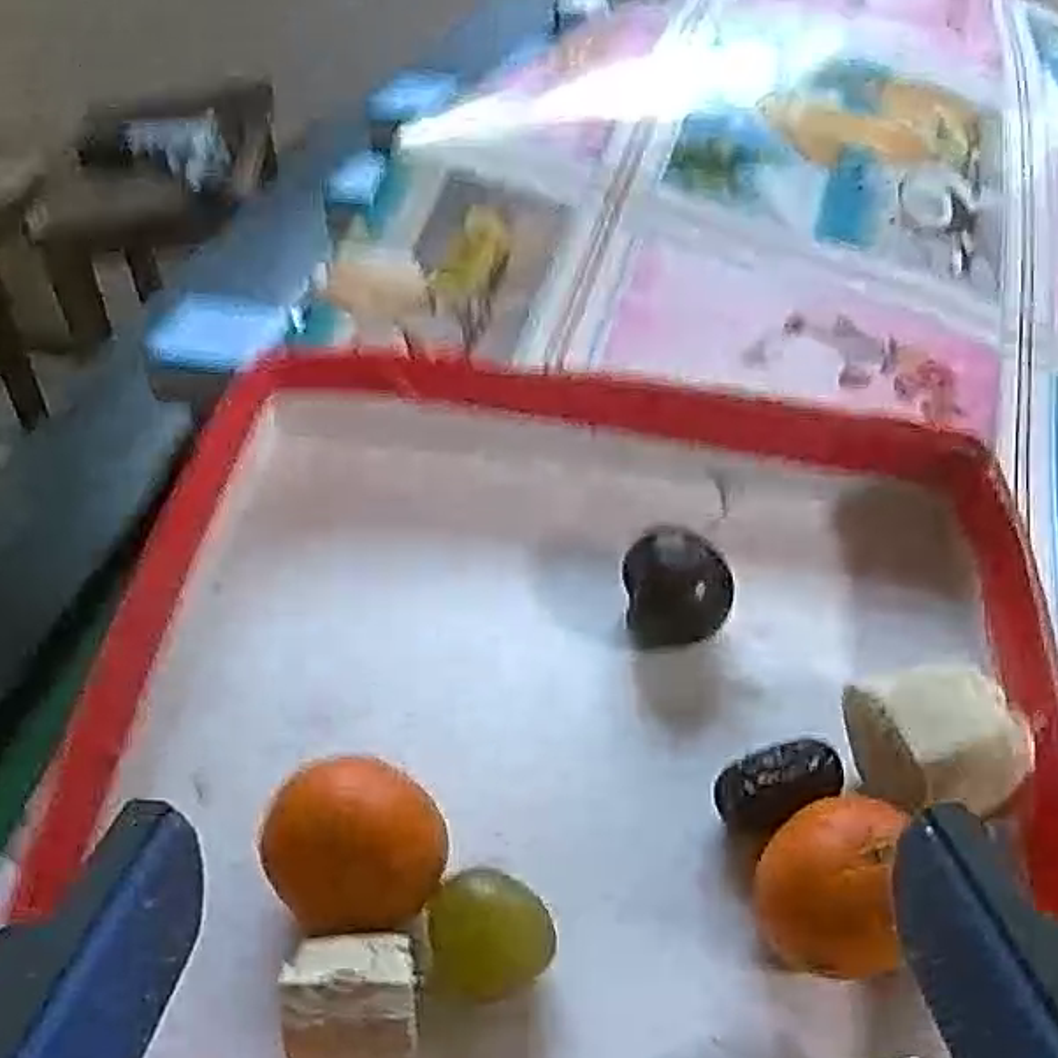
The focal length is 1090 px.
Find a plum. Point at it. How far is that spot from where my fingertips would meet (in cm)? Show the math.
Where the fingertips would meet: at (545, 806), depth ≈ 13.1 cm
Plum: at (679, 586), depth ≈ 23.2 cm
Ahead = object depth - fingertip depth = 23.2 - 13.1 = 10.1 cm
Right of the fingertips ≈ 2.9 cm
Down from the fingertips ≈ -2.1 cm
Total distance = √(ahead² + right² + down²) = √(10.1² + 2.9² + (-2.1)²) = 10.7 cm
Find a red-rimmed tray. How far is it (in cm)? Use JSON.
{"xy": [614, 401], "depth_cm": 26.7}
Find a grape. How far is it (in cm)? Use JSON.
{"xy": [491, 932], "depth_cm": 18.0}
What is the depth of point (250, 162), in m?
1.09
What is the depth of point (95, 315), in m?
1.10
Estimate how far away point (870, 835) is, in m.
0.18
